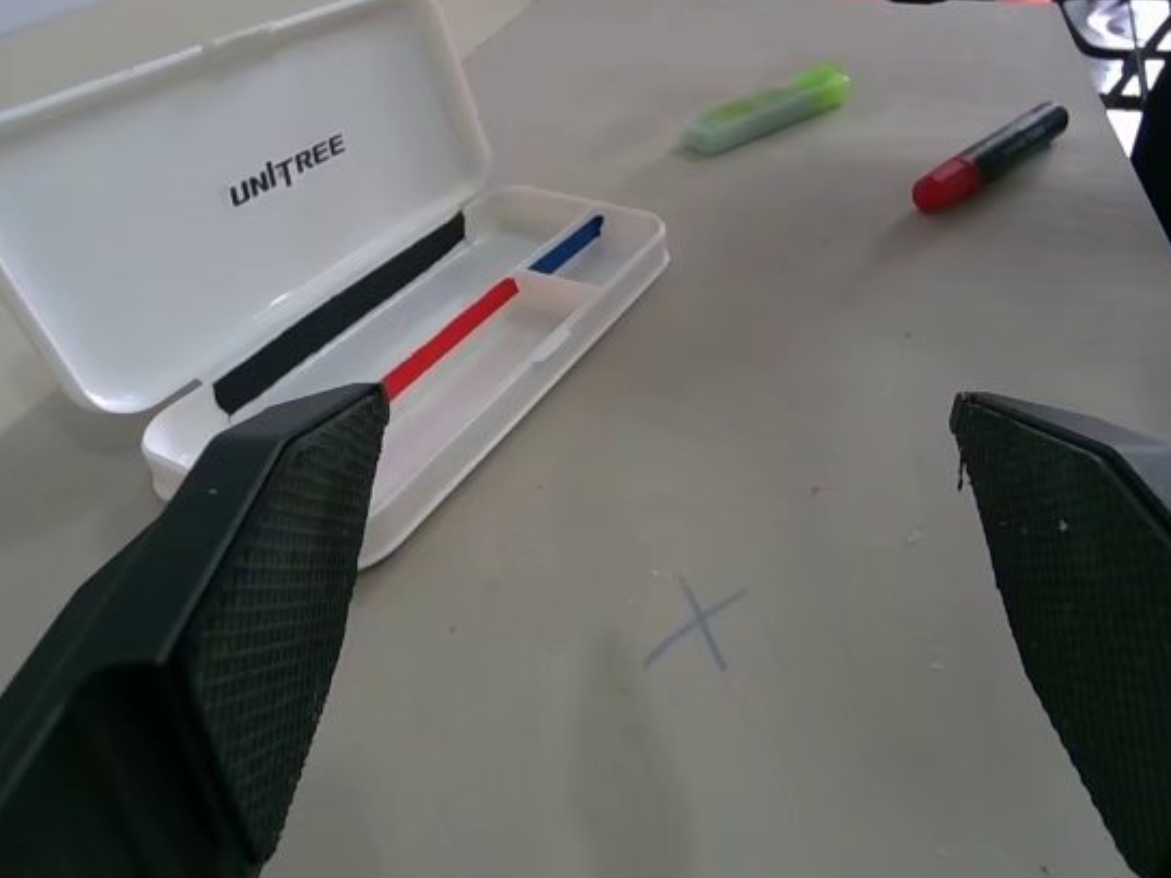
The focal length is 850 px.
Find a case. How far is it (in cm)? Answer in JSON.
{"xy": [224, 231], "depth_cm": 25.6}
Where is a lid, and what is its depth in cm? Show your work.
Position in the image: (168, 209)
Endpoints: (174, 56), (270, 339)
Size in the image = sqrt((270 - 174)^2 + (339 - 56)^2) = 299 px
Actual size: about 8.8 cm
Depth = focal length * actual size / size in the image = 850 * 8.8 / 299 = 25.0 cm
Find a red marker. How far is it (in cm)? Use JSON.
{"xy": [976, 166], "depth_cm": 36.1}
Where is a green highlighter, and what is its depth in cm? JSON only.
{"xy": [819, 91], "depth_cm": 45.0}
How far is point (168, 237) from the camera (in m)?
0.240
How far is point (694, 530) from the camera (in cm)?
21.4
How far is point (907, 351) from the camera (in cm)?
27.2
